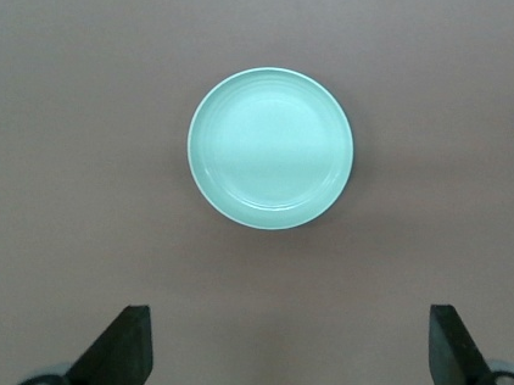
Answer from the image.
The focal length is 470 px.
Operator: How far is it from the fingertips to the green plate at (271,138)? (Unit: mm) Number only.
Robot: 426
